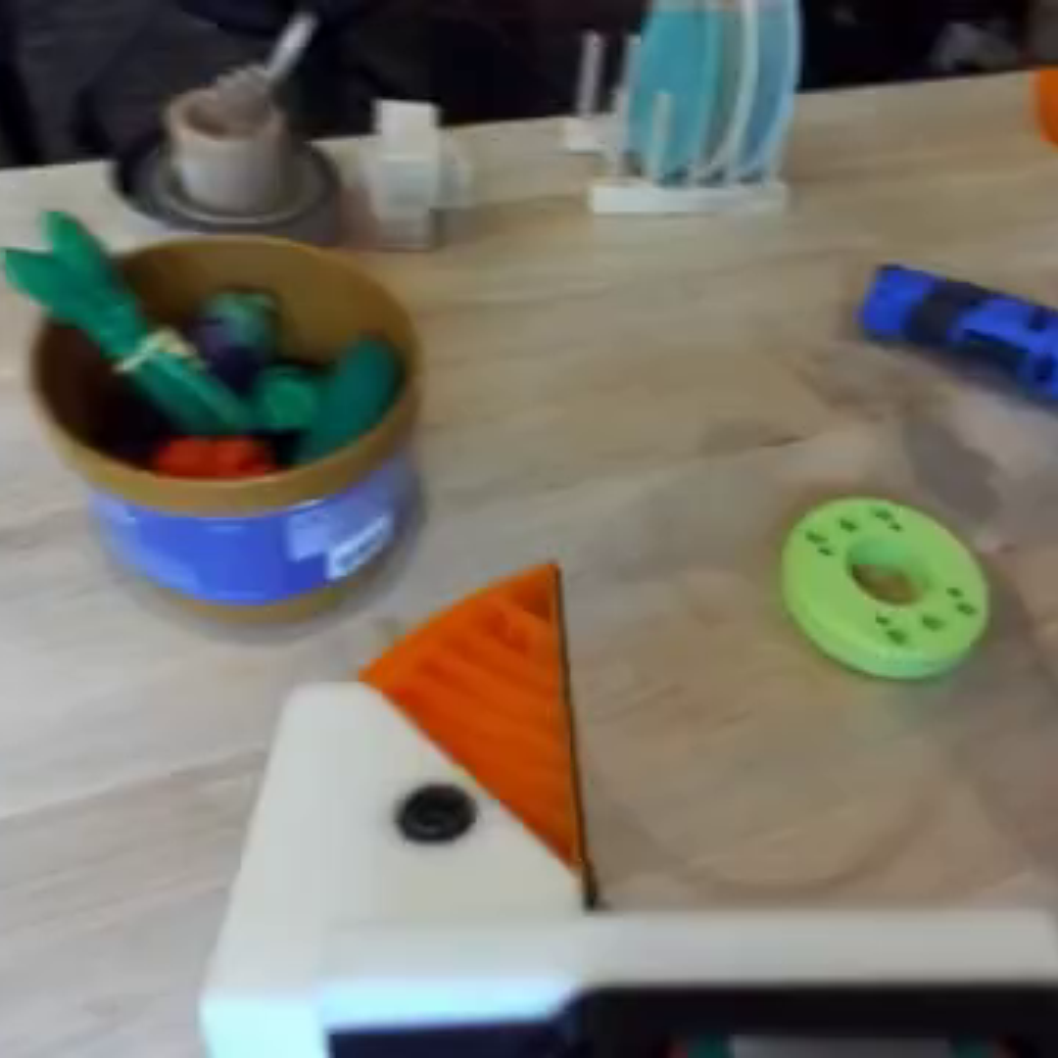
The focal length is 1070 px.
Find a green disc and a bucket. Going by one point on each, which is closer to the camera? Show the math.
Green disc: at (897, 627), depth ≈ 44.4 cm
Bucket: at (257, 548), depth ≈ 37.6 cm
Compare the depths: 37.6 < 44.4
Closer: bucket
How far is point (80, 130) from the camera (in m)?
2.277
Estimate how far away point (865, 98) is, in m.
0.796
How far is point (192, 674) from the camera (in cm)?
41.5
